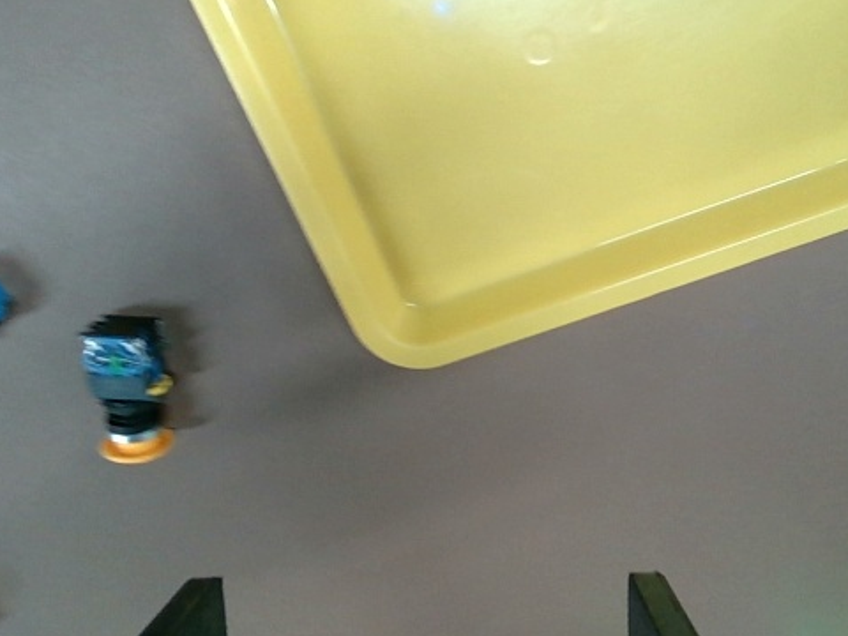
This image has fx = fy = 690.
(1) What would it take, sideways and vertically, for the arm to point at the yellow tray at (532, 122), in centimeters?
Solution: It needs 4.3cm right and 14.6cm up.
(2) What's the approach distance from the fingertips to the yellow tray, in centimeters?
Solution: 19.4cm in the pointing direction.
